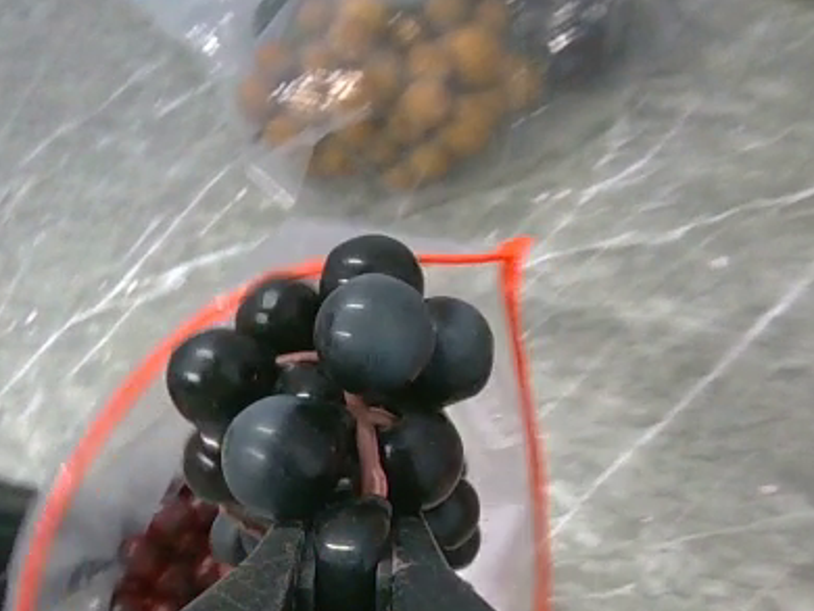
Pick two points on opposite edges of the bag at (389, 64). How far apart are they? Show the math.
Real size ≈ 24.9 cm
Endpoints: (205, 64), (633, 64)
Apparent size = 633 - 205 = 428 px
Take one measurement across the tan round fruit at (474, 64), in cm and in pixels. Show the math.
Real size ≈ 2.9 cm
Endpoints: (474, 26), (474, 86)
Apparent size = 86 - 26 = 60 px
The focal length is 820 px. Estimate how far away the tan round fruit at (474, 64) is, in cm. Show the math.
Distance from the camera = focal length * real size / apparent size = 820 * 2.9 / 60 = 39.6 cm
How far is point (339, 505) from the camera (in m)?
0.128
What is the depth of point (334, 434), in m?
0.129
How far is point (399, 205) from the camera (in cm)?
43.5
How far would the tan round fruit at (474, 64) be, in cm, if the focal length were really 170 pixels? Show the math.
Distance from the camera = focal length * real size / apparent size = 170 * 2.9 / 60 = 8.2 cm
